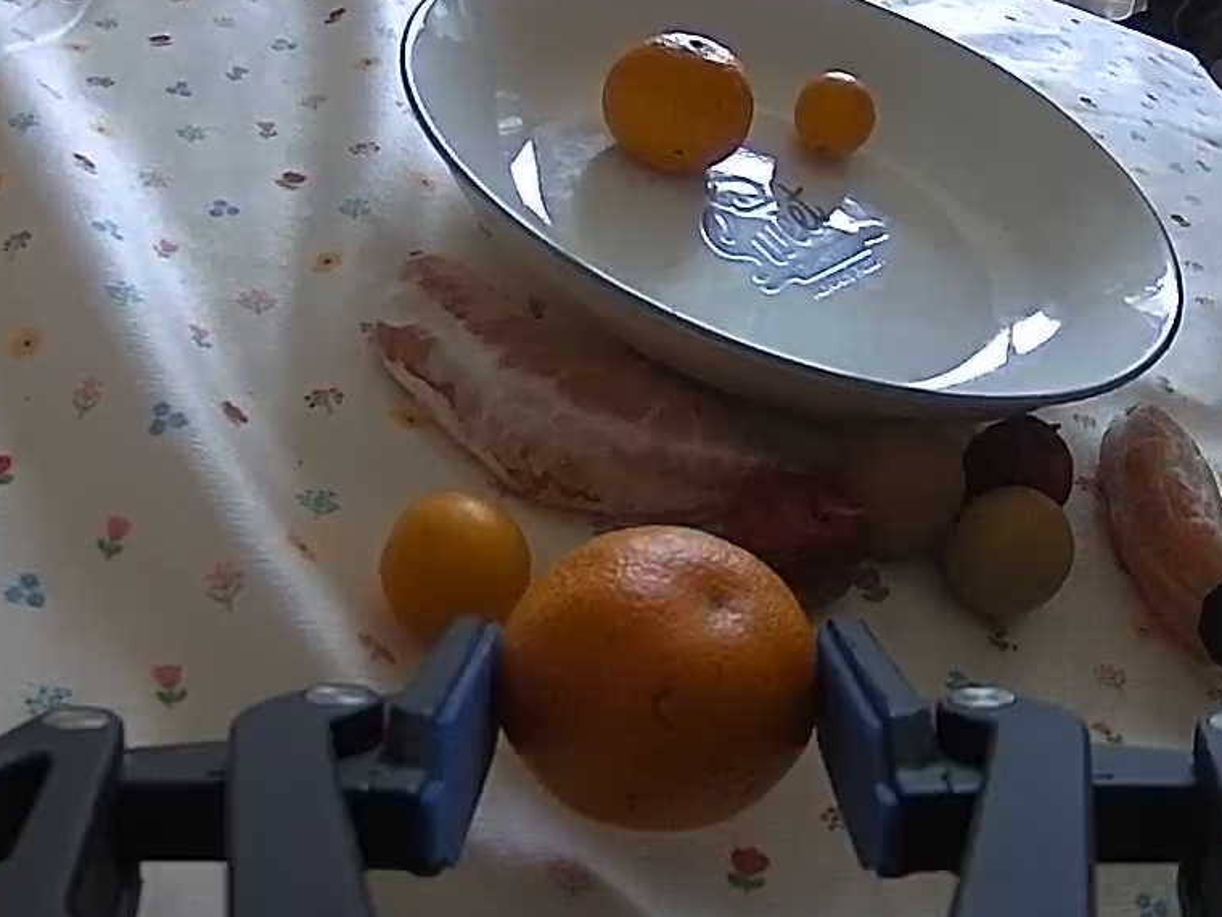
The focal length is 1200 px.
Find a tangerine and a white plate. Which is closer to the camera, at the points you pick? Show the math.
Tangerine: pixel (457, 554), depth ≈ 18.7 cm
White plate: pixel (976, 264), depth ≈ 33.2 cm
Comparison: 18.7 < 33.2
Closer to the camera: tangerine
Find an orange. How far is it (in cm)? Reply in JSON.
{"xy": [655, 663], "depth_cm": 12.8}
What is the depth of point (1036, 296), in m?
0.313
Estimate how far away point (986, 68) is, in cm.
36.4
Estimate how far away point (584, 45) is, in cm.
33.9
